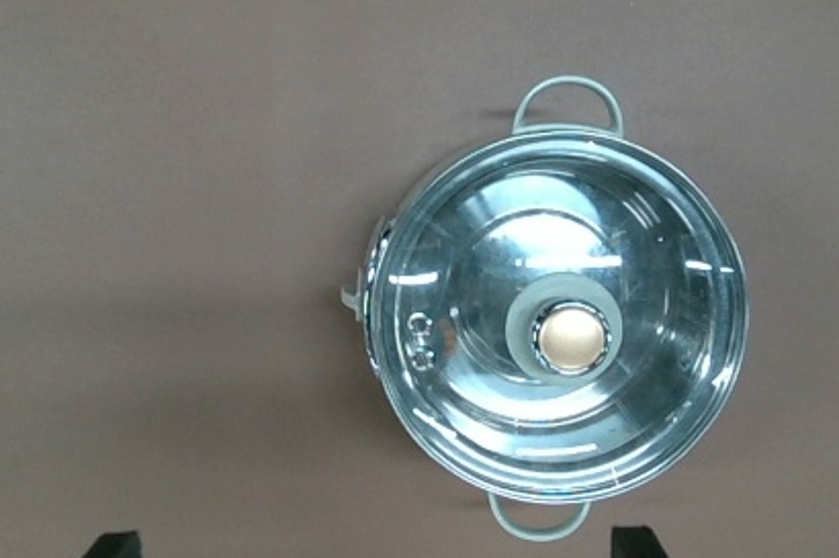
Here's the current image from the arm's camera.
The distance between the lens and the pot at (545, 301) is 47.0 cm.
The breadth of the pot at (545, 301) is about 24.0 cm.
